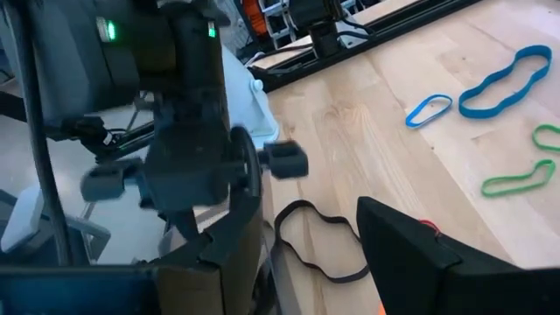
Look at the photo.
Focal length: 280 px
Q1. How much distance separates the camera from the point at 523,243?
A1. ~0.271 m

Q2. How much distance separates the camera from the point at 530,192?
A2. ~0.297 m

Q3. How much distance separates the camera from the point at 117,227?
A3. ~1.825 m

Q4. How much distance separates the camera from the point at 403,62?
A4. ~0.517 m

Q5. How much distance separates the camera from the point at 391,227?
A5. ~0.079 m

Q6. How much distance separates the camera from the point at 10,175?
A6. ~2.798 m

